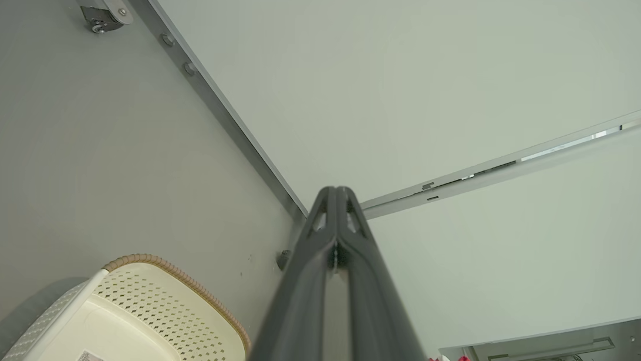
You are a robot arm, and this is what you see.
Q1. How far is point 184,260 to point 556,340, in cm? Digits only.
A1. 501.1

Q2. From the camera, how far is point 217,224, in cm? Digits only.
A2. 71.4

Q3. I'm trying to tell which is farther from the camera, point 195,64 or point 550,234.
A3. point 550,234

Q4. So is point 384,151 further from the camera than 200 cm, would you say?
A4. No

